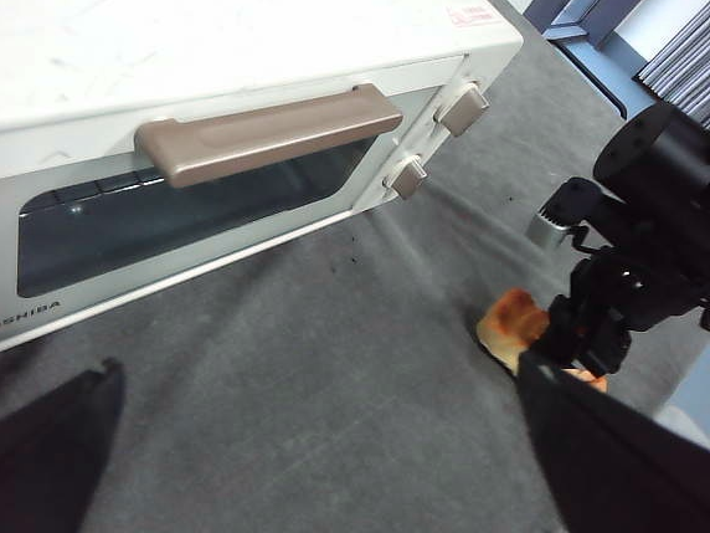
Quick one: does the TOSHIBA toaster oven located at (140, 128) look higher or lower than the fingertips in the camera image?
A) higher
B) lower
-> A)
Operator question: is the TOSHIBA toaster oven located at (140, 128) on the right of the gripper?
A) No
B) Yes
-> A)
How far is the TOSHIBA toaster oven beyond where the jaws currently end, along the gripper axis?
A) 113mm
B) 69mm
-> A)
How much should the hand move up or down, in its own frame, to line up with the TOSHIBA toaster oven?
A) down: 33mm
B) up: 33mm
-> B)
